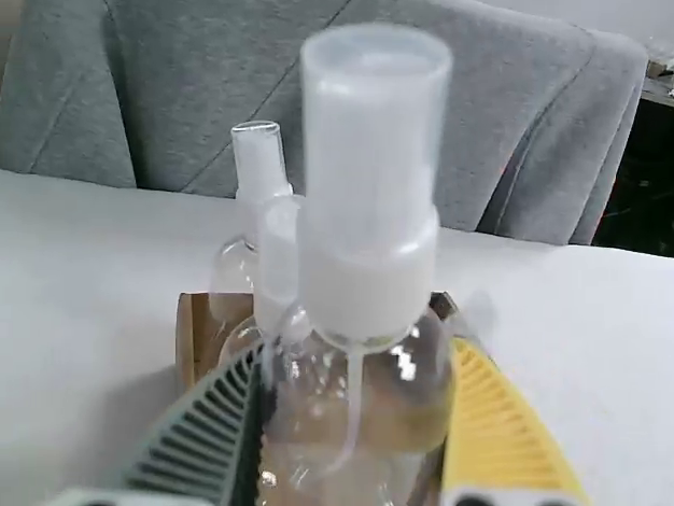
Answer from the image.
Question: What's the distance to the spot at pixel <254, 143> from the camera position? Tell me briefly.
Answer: The distance from the camera to the spot at pixel <254, 143> is 0.19 meters.

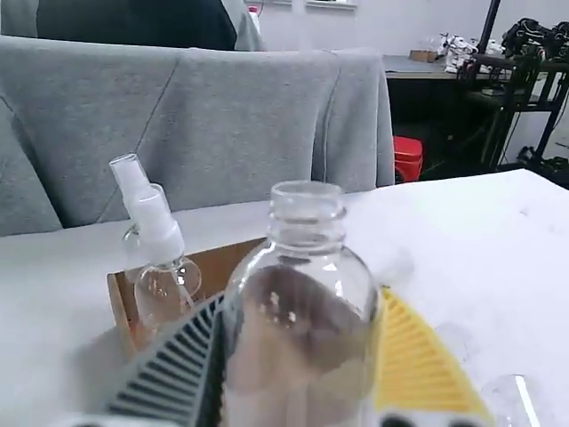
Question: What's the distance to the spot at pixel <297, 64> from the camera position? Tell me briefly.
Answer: The distance from the camera to the spot at pixel <297, 64> is 0.48 meters.

